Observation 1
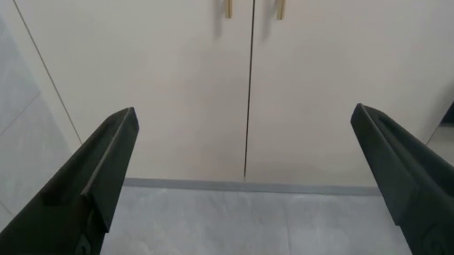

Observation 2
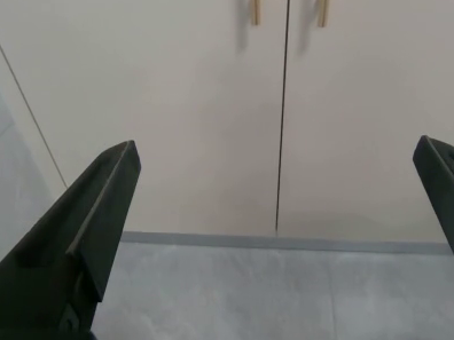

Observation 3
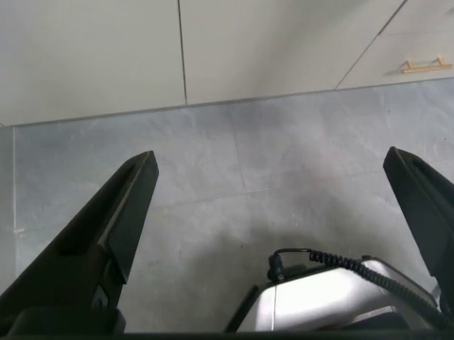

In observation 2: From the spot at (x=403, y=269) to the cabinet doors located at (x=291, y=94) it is 50.7 centimetres.
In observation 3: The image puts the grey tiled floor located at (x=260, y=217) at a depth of 78.6 centimetres.
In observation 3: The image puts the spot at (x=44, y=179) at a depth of 73.8 centimetres.
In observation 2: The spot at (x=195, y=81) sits 45.1 centimetres from the camera.
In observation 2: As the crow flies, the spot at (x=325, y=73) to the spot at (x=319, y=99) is 3.5 centimetres.
